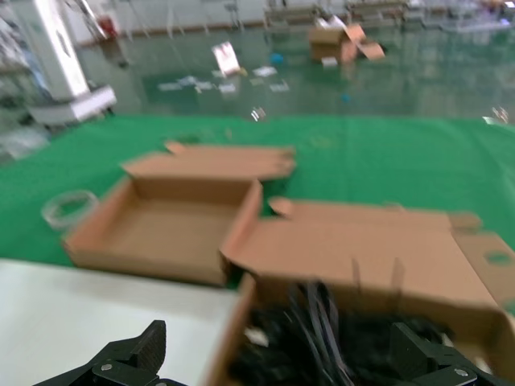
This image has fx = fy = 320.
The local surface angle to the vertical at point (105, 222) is 12°.
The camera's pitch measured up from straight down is 57°.
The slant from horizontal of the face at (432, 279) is 13°.
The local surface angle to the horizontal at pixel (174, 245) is 1°.
